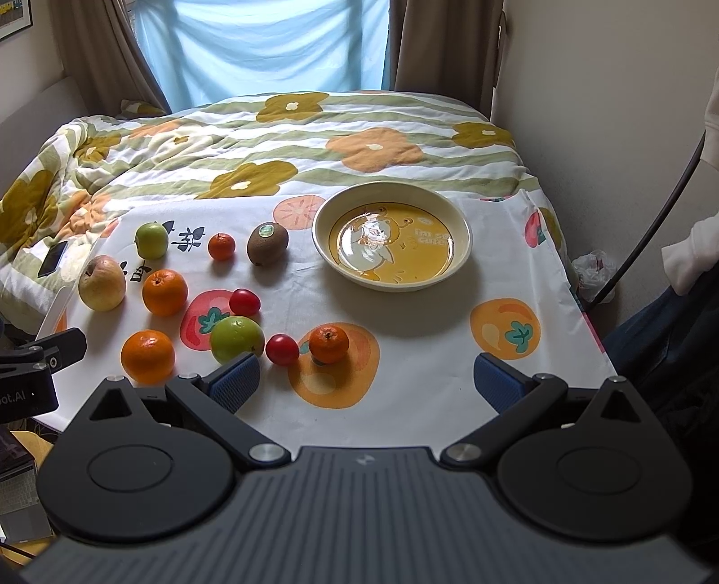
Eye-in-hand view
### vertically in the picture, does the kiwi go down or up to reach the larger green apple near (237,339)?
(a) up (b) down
b

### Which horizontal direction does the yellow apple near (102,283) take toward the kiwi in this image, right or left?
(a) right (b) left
a

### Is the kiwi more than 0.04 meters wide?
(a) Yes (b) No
a

